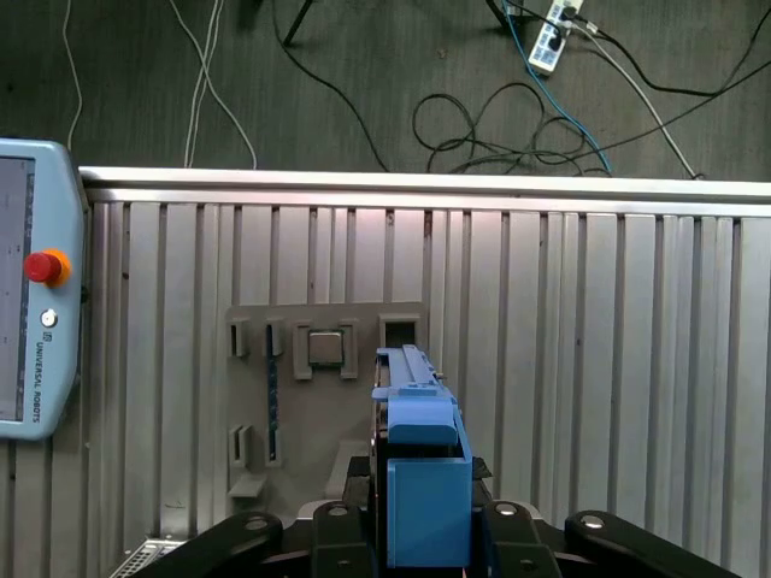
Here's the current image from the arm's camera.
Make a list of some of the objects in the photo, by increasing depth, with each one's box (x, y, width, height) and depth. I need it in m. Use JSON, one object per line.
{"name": "silver square block", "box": [308, 330, 35, 36], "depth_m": 0.480}
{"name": "gray mounting plate", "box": [223, 303, 205, 218], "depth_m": 0.493}
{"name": "white power strip", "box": [529, 0, 54, 76], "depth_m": 1.309}
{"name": "black cable", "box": [412, 82, 175, 94], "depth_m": 1.341}

